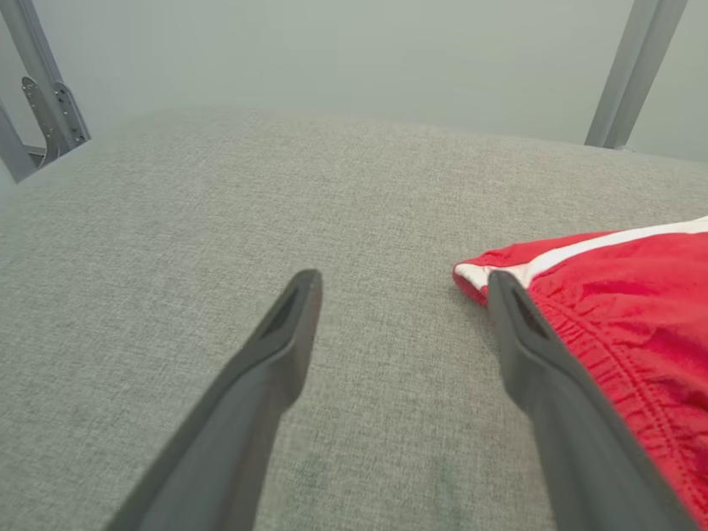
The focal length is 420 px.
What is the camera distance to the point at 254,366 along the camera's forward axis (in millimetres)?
81

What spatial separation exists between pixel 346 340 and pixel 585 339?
97 millimetres

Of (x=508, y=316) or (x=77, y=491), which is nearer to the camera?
(x=508, y=316)

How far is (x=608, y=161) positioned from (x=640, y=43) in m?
0.389

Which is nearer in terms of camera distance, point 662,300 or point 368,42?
point 662,300

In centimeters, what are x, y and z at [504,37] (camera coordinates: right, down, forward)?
(21.5, -32.8, 57.6)

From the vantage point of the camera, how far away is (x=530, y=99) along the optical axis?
0.631 metres

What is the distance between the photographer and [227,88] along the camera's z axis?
0.719 meters

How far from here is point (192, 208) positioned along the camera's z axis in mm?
262

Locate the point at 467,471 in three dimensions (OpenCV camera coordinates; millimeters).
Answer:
(41, 74, 146)

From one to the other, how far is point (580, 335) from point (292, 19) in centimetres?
63.4

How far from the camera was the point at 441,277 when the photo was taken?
0.696ft

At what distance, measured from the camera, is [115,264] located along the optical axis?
0.228m

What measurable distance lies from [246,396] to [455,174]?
0.247 metres

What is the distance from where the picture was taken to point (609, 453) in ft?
0.202

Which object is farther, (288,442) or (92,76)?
(92,76)

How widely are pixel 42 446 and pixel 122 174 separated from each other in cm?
19.5

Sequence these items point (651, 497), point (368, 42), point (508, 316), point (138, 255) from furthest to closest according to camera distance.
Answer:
point (368, 42) → point (138, 255) → point (508, 316) → point (651, 497)

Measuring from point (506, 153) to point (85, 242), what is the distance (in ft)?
0.934

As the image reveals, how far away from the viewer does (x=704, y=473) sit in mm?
125

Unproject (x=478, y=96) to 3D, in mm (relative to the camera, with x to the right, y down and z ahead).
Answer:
(198, -267, 643)

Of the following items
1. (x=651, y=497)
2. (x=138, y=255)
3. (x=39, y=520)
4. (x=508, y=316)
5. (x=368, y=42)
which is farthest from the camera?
(x=368, y=42)

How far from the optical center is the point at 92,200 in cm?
27.7
